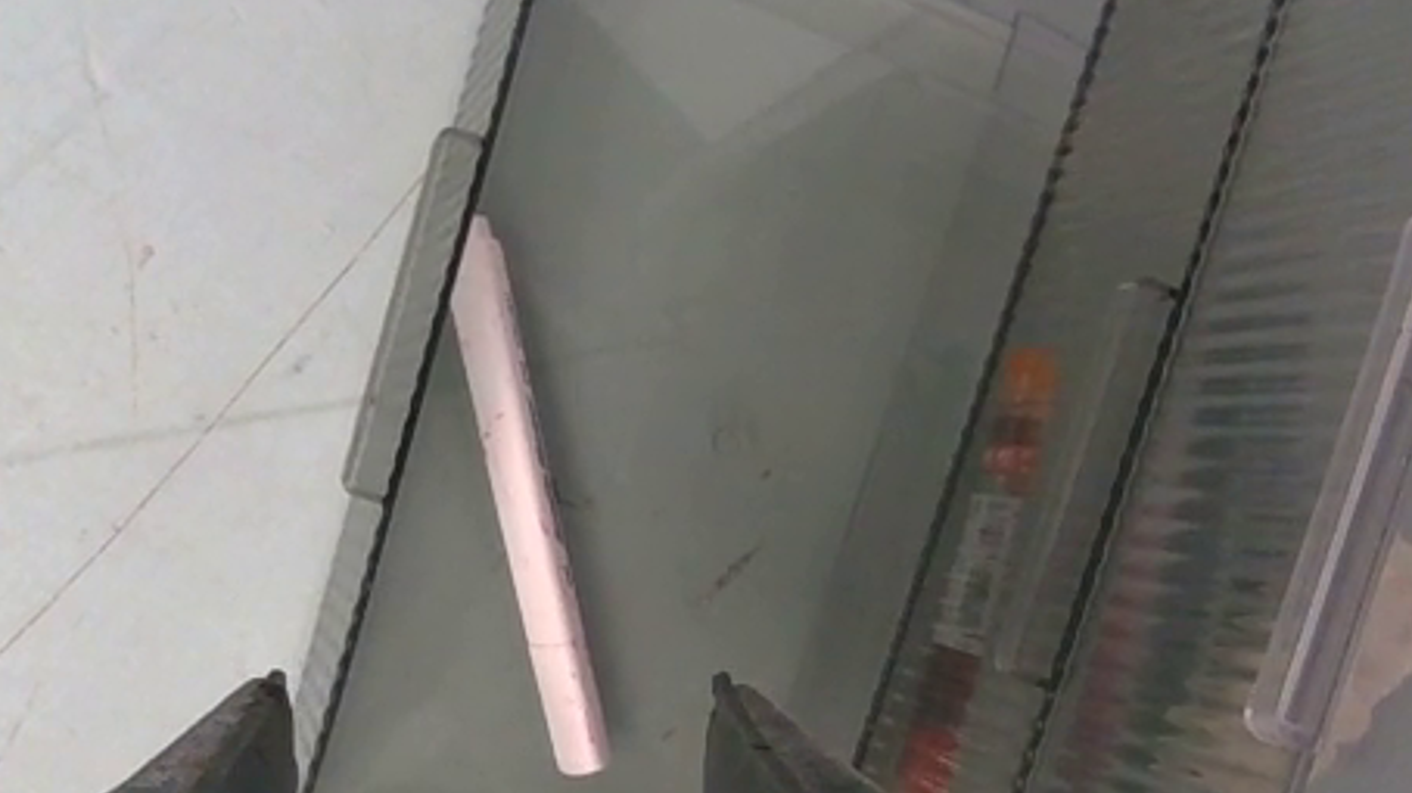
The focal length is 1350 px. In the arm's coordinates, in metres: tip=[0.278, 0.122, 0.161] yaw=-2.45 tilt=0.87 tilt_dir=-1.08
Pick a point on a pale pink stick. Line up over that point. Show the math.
Pale pink stick: at (486, 321)
Where the gripper would land: (337, 597)
Offset right in the picture ≈ 0.031 m
Offset up in the picture ≈ 0.061 m
Picture right, in the arm's axes = (cos(yaw), sin(yaw)) = (cos(-2.45), sin(-2.45)) = (-0.770, -0.638)
Picture up, in the arm's axes = (-sin(yaw), cos(yaw)) = (0.638, -0.770)
Move = offset right × picture right + offset up × picture up = 0.031 × (-0.770, -0.638) + 0.061 × (0.638, -0.770) = (0.015, -0.067) m
Goal = tip + move = (0.278, 0.122) + (0.015, -0.067) = (0.293, 0.055) m
Distance to move = √(0.015² + (-0.067)²) = 0.069 m
Lined up to begin with (within 0.02 m)? 0.069 ≥ 0.02, so no
